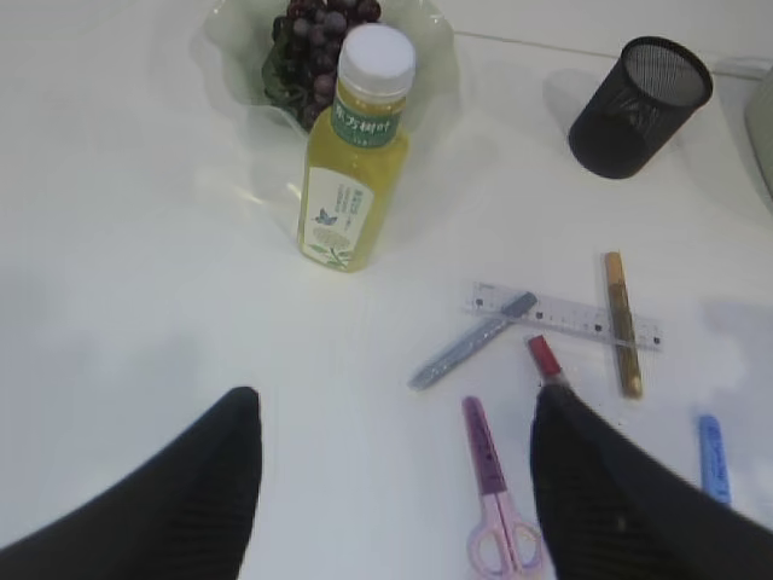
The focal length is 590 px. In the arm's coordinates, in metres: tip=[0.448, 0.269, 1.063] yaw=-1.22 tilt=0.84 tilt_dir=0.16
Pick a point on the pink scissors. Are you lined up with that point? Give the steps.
Pink scissors: at (497, 496)
Where the gripper would land, going straight down: (292, 518)
Error right in the image ≈ 0.139 m
Error up in the image ≈ 0.017 m
Image right, in the arm's axes = (cos(yaw), sin(yaw)) = (cos(-1.22), sin(-1.22)) = (0.344, -0.939)
Image up, in the arm's axes = (-sin(yaw), cos(yaw)) = (0.939, 0.344)
Move = error right * image right + error up * image up = 0.139 * (0.344, -0.939) + 0.017 * (0.939, 0.344) = (0.064, -0.125) m
Target = tip + move = (0.448, 0.269) + (0.064, -0.125) = (0.512, 0.144) m
Length of the move = sqrt(0.064^2 + (-0.125)^2) = 0.140 m
Lined up (within 0.02 m)? 0.140 >= 0.02, so no
